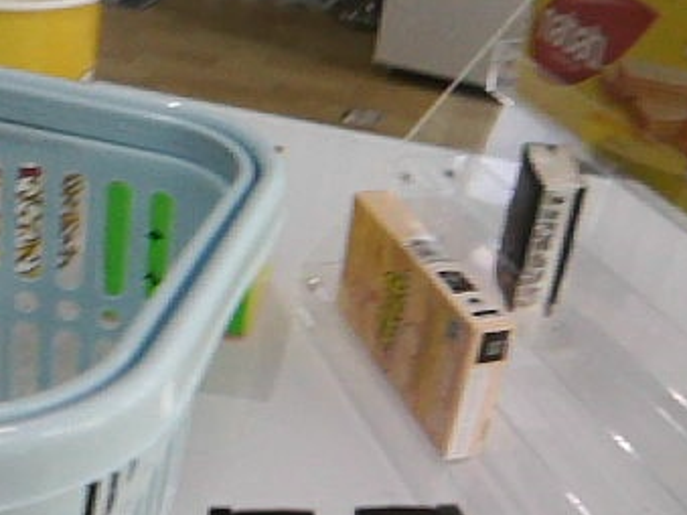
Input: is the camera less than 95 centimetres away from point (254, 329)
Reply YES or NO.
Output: YES.
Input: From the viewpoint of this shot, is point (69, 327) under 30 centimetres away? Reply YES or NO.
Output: NO.
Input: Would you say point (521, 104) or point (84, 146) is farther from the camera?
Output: point (521, 104)
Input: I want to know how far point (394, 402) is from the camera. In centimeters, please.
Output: 55.8
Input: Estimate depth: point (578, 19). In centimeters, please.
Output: 53.4
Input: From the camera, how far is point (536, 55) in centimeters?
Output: 56.9
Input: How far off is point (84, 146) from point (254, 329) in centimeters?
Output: 23.0
